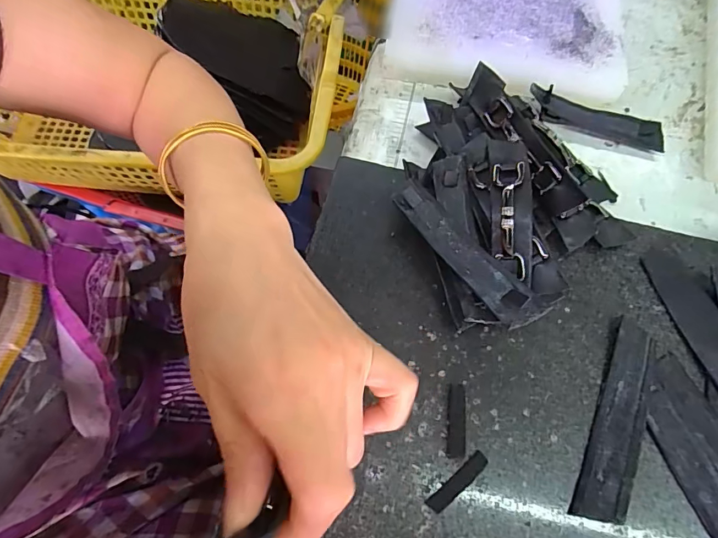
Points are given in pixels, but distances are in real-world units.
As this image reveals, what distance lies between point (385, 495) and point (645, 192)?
0.295 metres

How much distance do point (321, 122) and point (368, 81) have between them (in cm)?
10.9

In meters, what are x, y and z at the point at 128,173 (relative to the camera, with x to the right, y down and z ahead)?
(-0.272, -0.114, 0.502)

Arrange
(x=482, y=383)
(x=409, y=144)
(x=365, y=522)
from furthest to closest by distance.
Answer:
(x=409, y=144), (x=482, y=383), (x=365, y=522)

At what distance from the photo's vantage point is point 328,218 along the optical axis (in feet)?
0.956

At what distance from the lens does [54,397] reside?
292mm

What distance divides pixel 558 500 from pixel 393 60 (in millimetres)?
346

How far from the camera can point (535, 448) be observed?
0.241 meters

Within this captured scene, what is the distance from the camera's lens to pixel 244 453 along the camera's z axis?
0.143 m

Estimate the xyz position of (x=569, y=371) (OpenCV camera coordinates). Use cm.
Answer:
(12.7, 6.2, 25.7)

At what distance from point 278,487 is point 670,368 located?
24.4cm

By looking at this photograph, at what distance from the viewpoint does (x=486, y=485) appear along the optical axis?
0.233 m

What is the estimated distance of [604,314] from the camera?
10.64 inches

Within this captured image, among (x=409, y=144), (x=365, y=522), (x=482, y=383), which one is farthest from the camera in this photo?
(x=409, y=144)

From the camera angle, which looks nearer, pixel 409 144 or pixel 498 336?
pixel 498 336

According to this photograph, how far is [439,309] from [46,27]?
25.4 cm

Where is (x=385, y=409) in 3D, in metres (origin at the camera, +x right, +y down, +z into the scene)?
(0.011, 0.058, 0.177)

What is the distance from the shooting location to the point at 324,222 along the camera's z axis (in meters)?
0.290

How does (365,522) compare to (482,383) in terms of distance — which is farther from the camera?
(482,383)

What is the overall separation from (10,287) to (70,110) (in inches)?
3.99

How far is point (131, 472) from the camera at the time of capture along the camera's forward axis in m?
0.330

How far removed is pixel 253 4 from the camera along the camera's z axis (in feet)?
2.071
